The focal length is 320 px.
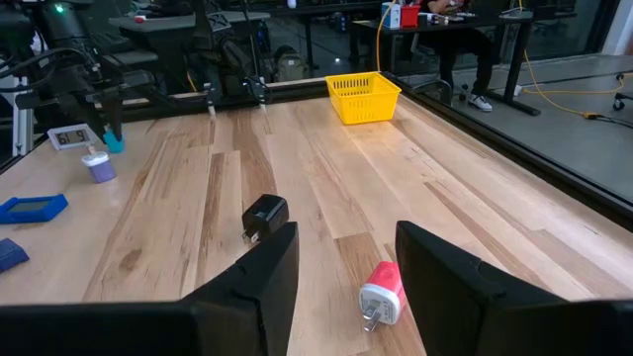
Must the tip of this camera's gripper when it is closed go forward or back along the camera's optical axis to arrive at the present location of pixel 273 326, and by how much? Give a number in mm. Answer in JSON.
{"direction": "back", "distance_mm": 40}

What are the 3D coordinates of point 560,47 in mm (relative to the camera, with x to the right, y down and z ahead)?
(3496, -1918, 4623)

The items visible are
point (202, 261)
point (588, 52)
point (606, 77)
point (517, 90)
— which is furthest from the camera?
point (588, 52)

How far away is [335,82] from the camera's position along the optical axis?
2.292 feet

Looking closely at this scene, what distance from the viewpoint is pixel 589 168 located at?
7.744 ft

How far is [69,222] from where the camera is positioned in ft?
1.239

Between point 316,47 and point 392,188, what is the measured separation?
13.059 feet

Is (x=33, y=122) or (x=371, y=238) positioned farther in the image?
(x=33, y=122)

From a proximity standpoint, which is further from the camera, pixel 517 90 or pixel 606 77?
pixel 606 77

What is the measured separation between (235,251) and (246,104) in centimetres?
50.2

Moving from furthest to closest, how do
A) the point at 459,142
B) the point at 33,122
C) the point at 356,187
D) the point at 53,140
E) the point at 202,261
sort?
the point at 33,122
the point at 53,140
the point at 459,142
the point at 356,187
the point at 202,261

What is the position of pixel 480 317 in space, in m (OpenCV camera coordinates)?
(0.030, 0.026, 0.060)

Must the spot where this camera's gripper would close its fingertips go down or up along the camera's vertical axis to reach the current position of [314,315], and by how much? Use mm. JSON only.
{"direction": "down", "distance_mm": 88}

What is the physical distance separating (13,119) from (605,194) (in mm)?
912

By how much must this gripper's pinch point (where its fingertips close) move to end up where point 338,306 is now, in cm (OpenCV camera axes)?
(0.3, 8.3, 14.5)

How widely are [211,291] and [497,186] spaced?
403 mm

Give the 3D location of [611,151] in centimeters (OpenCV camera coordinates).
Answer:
(235.0, -22.0, 255.8)

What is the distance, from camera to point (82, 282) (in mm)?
294

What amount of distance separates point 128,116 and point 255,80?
0.290 meters

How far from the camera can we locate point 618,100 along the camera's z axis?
11.036ft

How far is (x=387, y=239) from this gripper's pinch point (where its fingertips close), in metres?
0.220

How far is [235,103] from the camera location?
723 mm

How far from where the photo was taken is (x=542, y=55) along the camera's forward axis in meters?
4.673

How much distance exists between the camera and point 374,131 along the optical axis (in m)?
0.573

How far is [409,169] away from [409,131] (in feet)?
0.478

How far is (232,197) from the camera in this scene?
0.406m

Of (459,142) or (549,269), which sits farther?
(459,142)
